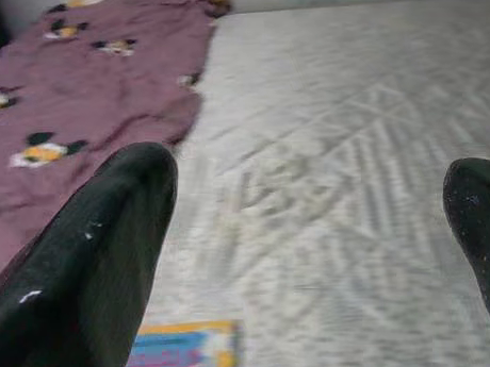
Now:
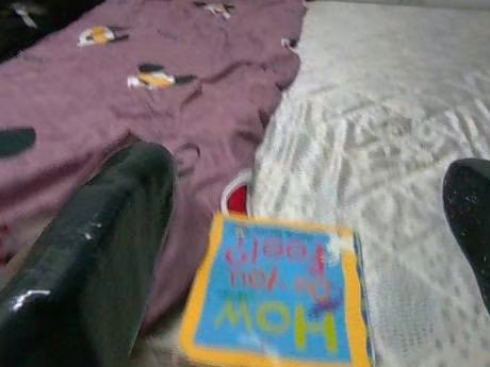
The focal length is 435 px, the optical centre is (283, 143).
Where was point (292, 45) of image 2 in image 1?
[193, 81]
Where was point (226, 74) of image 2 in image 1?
[117, 135]
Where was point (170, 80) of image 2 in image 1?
[59, 151]
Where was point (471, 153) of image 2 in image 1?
[364, 192]
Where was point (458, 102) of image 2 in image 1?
[358, 127]
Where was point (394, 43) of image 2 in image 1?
[301, 58]
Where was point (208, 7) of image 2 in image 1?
[105, 48]
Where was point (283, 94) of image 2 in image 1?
[178, 148]
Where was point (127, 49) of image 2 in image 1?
[16, 116]
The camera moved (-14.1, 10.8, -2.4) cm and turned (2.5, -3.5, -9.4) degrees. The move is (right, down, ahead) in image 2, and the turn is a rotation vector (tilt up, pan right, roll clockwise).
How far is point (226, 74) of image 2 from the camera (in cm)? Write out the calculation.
Same point in image 1: (117, 135)
Lens distortion: small
Corrected for the turn = (117, 135) rotated by (-2.5, 3.5, 9.4) degrees = (149, 130)
Shift in x = 149 - 226 = -77 px
Pixels from centre = 149 - 283 = -134 px
Depth = (focal length × move right - pixels from centre × move ahead) / shift = (435 × (-14.1) - (-134) × (-2.4)) / (-77) = (-6133.5 - 321.6) / (-77) = -6455.1 / (-77) = 83.8 cm
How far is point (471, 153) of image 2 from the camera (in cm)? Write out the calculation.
Same point in image 1: (364, 192)
Lens distortion: small
Corrected for the turn = (364, 192) rotated by (-2.5, 3.5, 9.4) degrees = (381, 227)
Shift in x = 381 - 471 = -90 px
Pixels from centre = 381 - 283 = 98 px
Depth = (focal length × move right - pixels from centre × move ahead) / shift = (435 × (-14.1) - 98 × (-2.4)) / (-90) = (-6133.5 - (-235.2)) / (-90) = -5898.3 / (-90) = 65.5 cm
